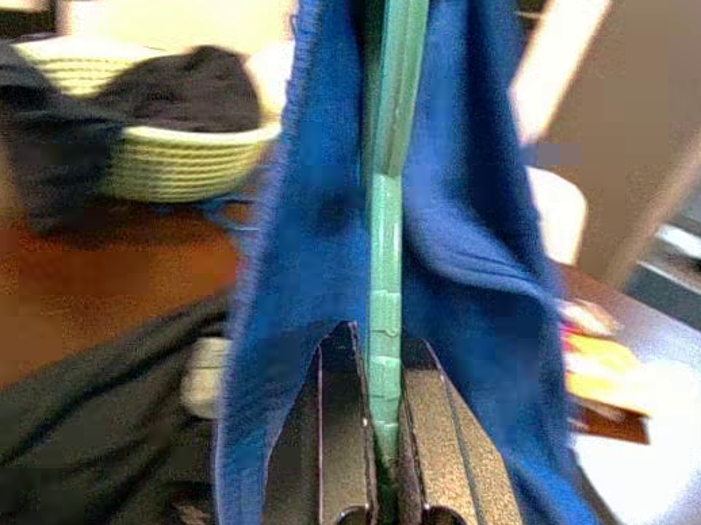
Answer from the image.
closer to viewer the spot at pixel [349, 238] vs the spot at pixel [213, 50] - The spot at pixel [349, 238]
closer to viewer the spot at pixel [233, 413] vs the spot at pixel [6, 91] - The spot at pixel [233, 413]
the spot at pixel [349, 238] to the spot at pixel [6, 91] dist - 39 centimeters
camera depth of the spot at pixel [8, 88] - 39 centimeters
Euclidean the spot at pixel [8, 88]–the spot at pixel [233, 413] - 39 centimeters
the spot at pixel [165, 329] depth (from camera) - 38 centimeters
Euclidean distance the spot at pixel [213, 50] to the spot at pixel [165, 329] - 39 centimeters
